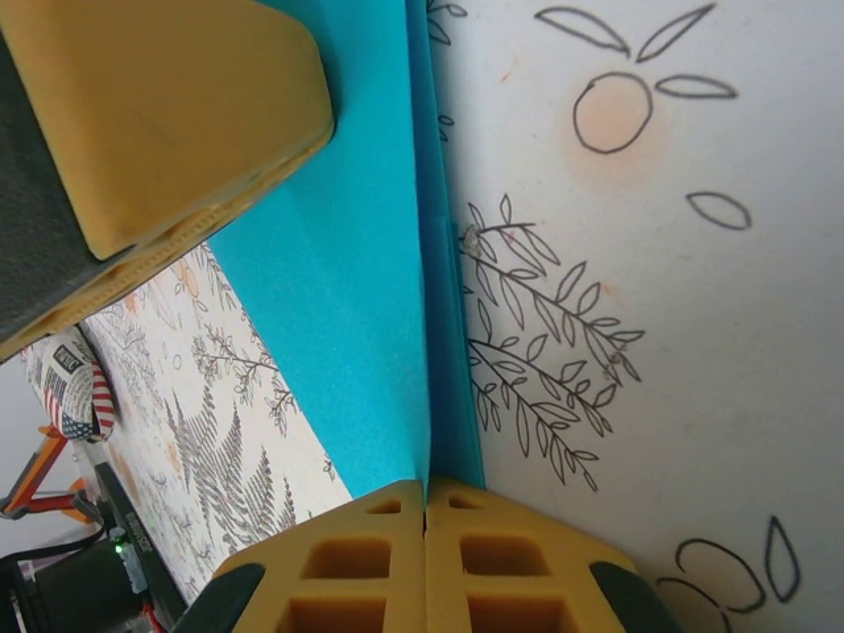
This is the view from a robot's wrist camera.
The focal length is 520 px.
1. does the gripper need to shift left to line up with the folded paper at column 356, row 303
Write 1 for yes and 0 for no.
1
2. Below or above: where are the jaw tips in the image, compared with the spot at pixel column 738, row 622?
Above.
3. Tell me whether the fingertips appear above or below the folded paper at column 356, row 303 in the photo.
Below.
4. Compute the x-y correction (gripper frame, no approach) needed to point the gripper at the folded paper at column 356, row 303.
1.3 cm left / 3.3 cm up.
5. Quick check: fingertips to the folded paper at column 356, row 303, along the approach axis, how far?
About 1.6 cm.
